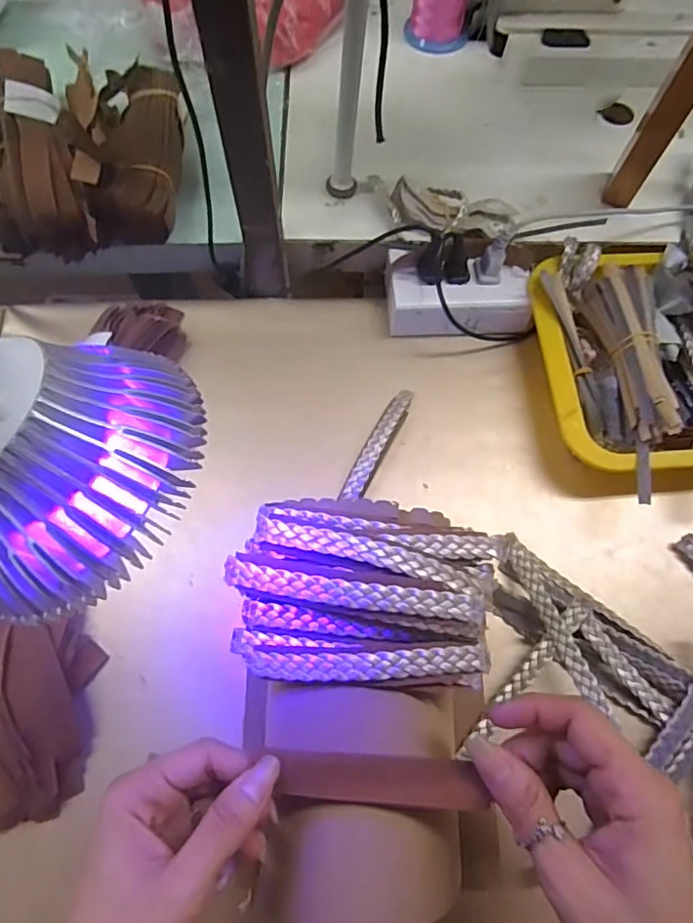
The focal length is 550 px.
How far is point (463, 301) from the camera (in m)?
0.465
